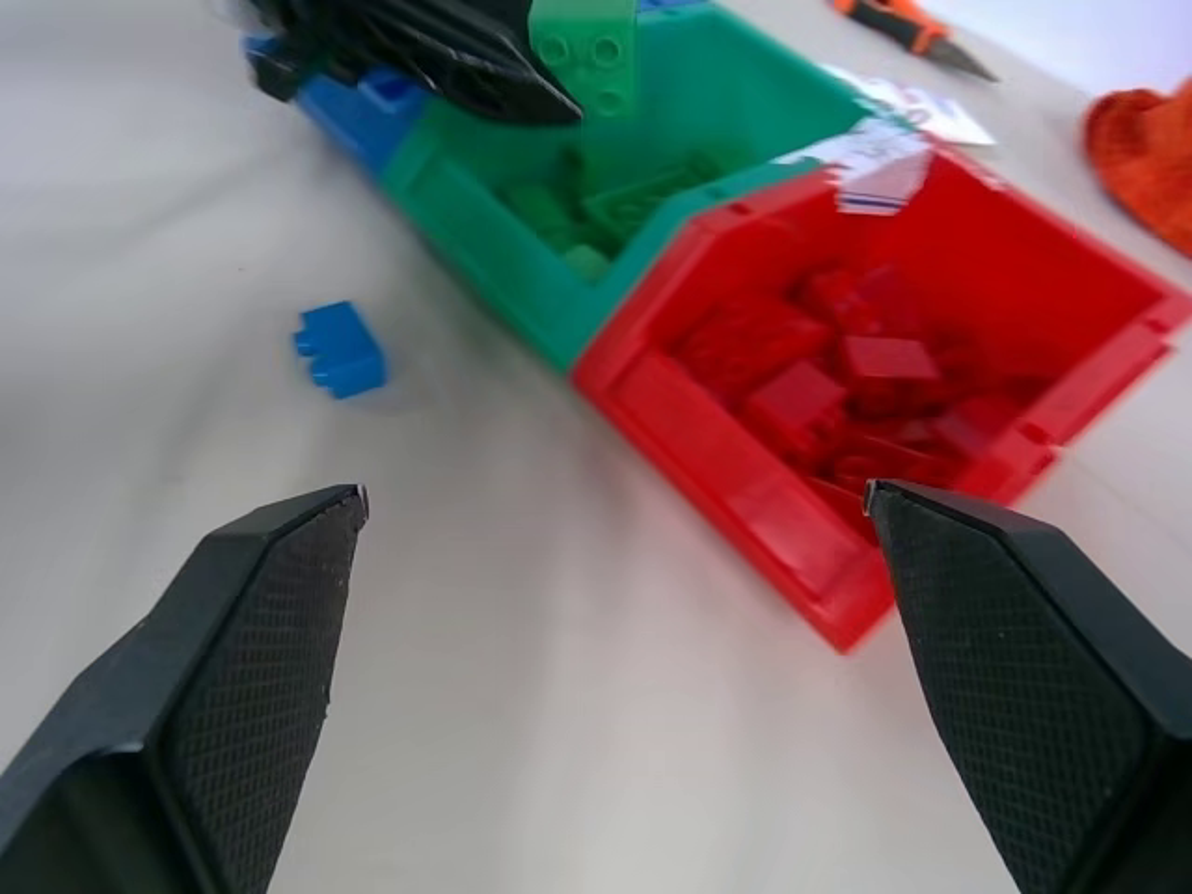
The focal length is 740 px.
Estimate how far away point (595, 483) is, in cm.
26.0
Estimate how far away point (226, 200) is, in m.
0.312
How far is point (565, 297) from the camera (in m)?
0.253
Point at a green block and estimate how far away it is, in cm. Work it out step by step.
Pixel: (585, 38)
Opposite edges: (541, 58), (636, 58)
Size in pixels = 636 − 541 = 95 px
Real size ≈ 2.9 cm
Distance from the camera = focal length × real size ÷ size in pixels = 740 × 2.9 ÷ 95 = 22.6 cm
